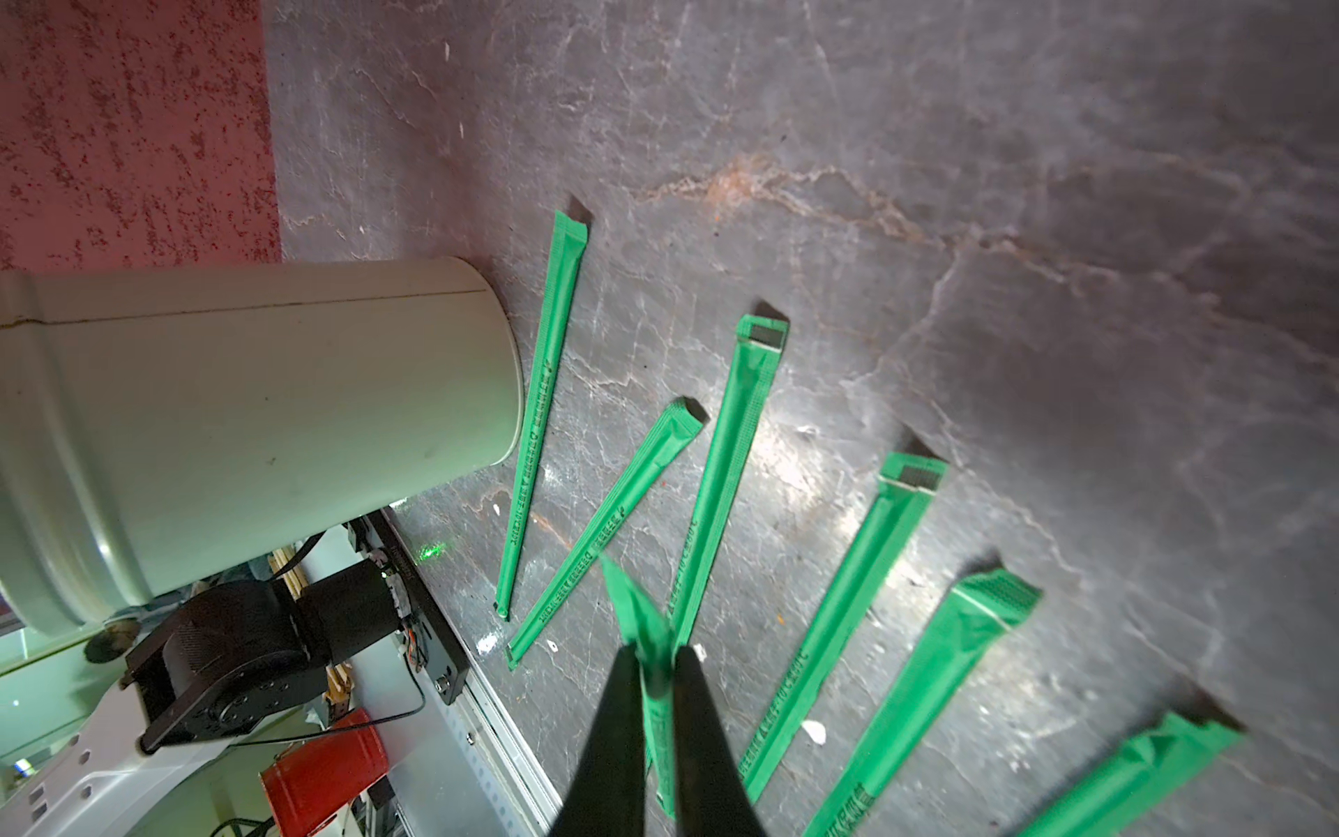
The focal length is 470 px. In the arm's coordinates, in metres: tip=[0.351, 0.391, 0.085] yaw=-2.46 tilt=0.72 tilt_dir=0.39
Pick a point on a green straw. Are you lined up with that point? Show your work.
Green straw: pixel (569, 234)
Spot straight below the gripper: (807, 536)
Gap right in the image ≈ -0.096 m
Gap up in the image ≈ 0.086 m
Image right, in the arm's axes = (cos(yaw), sin(yaw)) = (cos(-2.46), sin(-2.46)) = (-0.777, -0.630)
Image up, in the arm's axes = (-sin(yaw), cos(yaw)) = (0.630, -0.777)
Move = gap right × image right + gap up × image up = -0.096 × (-0.777, -0.630) + 0.086 × (0.630, -0.777) = (0.129, -0.006) m
Goal = tip + move = (0.351, 0.391) + (0.129, -0.006) = (0.480, 0.385) m
Distance to move = √(0.129² + (-0.006)²) = 0.129 m
Lined up (within 0.02 m)? 0.129 ≥ 0.02, so no
